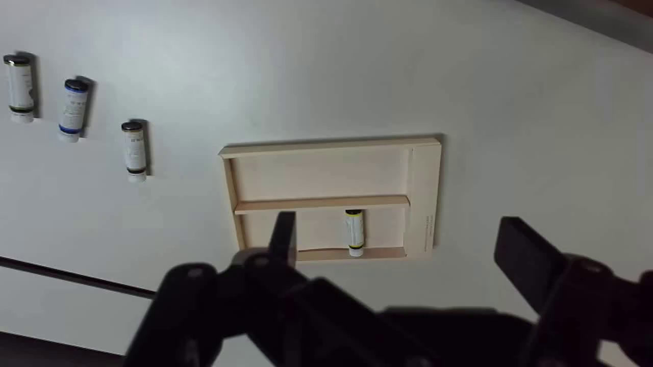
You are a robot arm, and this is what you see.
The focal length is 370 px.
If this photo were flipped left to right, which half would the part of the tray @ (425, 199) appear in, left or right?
left

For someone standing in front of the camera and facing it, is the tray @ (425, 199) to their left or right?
left

